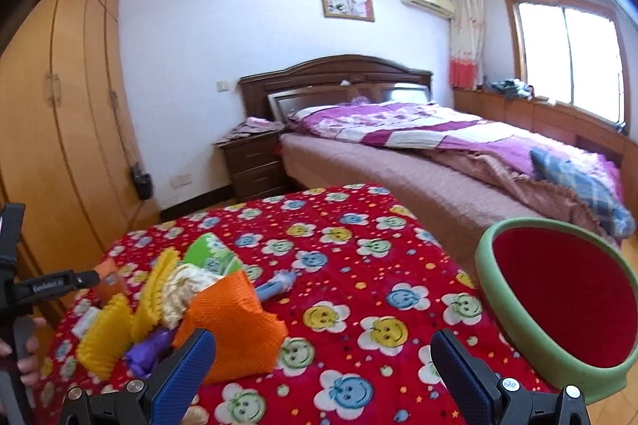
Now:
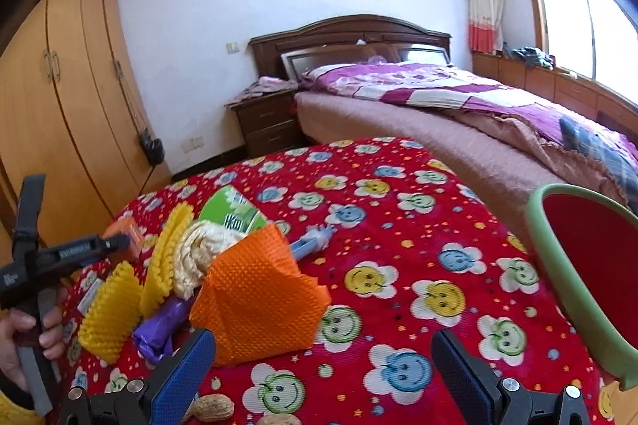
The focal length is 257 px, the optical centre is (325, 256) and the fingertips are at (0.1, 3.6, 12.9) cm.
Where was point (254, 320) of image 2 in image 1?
[225, 348]
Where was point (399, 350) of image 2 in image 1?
[345, 375]
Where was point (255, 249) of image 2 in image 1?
[226, 290]
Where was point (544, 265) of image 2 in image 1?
[487, 298]
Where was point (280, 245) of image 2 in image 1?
[246, 287]
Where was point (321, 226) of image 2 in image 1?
[287, 271]
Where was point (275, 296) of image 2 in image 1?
[242, 328]
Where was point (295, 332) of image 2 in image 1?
[258, 358]
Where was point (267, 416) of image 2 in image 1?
out of view
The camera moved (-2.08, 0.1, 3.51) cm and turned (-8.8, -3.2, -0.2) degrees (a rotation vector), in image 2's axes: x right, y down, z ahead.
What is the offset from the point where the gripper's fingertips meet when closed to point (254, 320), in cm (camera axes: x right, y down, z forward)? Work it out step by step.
Match in image 1: (225, 348)
Lens distortion: too large to triangulate
Depth by eye ~ 14.2 cm
Right of the camera ~ -4.2 cm
Down from the camera ~ 3.8 cm
From the fingertips = (right, down, depth) - fingertips = (-4.2, 3.8, 14.2) - (0.1, 3.6, 12.9) = (-4.3, 0.2, 1.3) cm
If I closed now, would that point be between the fingertips? maybe
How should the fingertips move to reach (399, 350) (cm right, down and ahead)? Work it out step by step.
Match in image 1: (345, 375)
Lens distortion: too large to triangulate
Depth by eye ~ 14.2 cm
Right of the camera ~ 4.4 cm
Down from the camera ~ 5.7 cm
From the fingertips = (right, down, depth) - fingertips = (4.4, 5.7, 14.2) - (0.1, 3.6, 12.9) = (4.3, 2.1, 1.3) cm
If I closed now, would that point be between the fingertips? no
